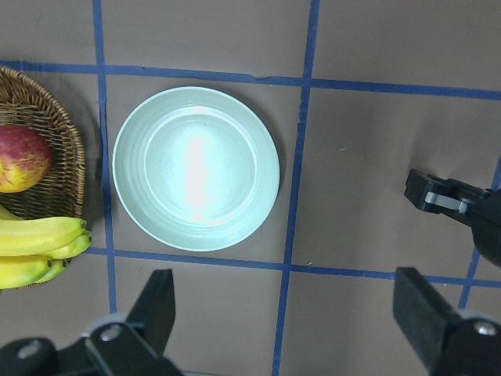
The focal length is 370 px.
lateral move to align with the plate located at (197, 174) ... left: 0.090 m
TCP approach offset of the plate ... 0.290 m
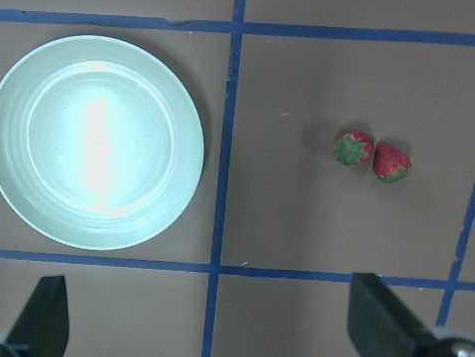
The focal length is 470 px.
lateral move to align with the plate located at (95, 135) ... left: 0.090 m
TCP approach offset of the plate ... 0.281 m
